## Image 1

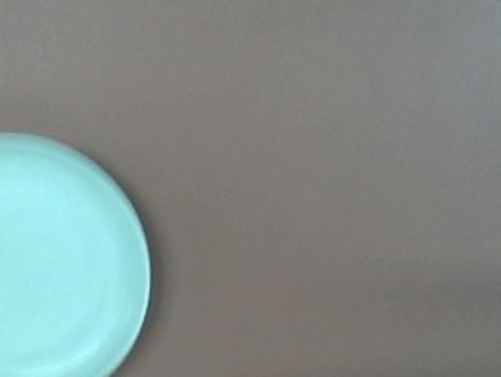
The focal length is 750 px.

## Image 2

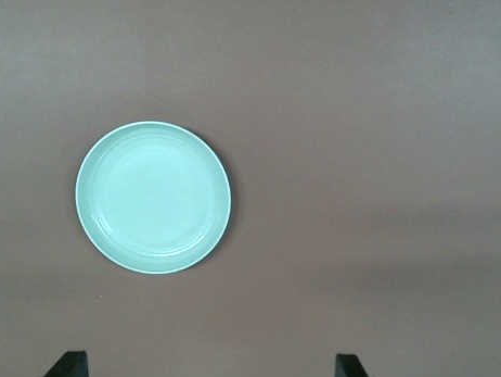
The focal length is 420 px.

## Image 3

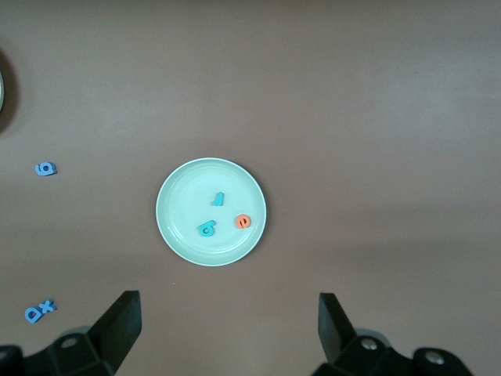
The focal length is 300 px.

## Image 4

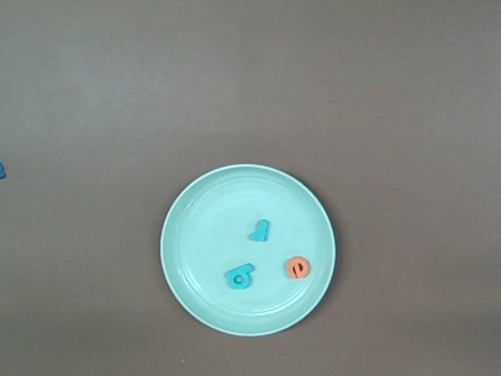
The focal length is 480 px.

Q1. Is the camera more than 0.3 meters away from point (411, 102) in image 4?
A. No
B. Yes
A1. B.

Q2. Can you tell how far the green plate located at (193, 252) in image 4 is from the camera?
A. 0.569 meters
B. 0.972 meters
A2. A.

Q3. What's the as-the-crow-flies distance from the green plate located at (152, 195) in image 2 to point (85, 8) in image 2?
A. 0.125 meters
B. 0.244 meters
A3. B.

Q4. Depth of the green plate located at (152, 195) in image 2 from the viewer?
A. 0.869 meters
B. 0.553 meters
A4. B.

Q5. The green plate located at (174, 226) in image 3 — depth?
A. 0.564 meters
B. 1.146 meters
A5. A.

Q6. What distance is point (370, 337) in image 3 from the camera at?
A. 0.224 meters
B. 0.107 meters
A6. B.

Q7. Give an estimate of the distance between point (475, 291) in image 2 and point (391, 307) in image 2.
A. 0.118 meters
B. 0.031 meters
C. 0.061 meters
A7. A.

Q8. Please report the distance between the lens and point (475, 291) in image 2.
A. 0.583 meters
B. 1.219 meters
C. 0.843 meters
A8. A.

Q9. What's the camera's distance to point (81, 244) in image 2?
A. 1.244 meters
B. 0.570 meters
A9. B.

